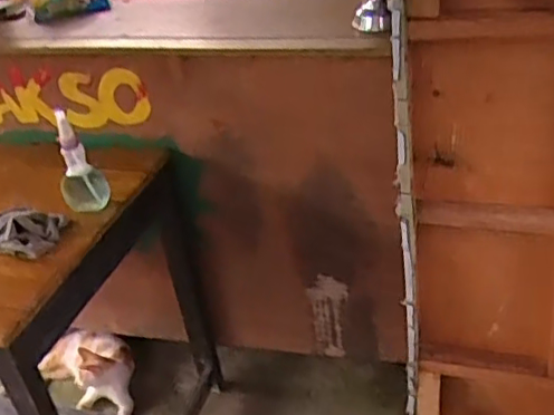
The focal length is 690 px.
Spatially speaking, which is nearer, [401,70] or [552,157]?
[401,70]

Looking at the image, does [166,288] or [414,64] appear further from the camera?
[166,288]

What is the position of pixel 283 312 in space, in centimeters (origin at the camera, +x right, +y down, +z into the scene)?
(1.6, 26.6, 175.1)

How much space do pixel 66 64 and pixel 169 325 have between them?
0.815m

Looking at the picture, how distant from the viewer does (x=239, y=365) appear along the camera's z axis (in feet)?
6.438

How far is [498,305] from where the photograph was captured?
4.306 feet

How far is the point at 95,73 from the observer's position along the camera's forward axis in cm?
142.2

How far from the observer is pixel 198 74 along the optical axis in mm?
1282

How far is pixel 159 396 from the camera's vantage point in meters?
2.265

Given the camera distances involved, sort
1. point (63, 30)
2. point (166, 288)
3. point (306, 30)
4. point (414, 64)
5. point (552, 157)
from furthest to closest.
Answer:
point (166, 288), point (63, 30), point (306, 30), point (552, 157), point (414, 64)

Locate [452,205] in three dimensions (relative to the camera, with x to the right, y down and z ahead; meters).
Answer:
(0.310, -0.003, 1.211)

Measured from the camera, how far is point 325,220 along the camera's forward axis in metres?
1.503

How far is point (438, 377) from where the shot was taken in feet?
4.662

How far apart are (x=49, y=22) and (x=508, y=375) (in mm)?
1267

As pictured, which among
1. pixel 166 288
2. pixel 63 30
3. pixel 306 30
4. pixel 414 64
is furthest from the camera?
pixel 166 288

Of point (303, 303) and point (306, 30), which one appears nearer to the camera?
point (306, 30)

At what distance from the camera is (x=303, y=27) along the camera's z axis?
1356 mm

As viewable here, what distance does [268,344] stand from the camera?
1.815 m

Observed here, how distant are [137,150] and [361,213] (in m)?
0.488

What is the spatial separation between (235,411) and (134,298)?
40.6cm

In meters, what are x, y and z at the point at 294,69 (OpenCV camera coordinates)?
(0.031, -0.245, 1.236)

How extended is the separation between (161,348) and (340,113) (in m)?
1.078

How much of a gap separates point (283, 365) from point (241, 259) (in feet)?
1.560
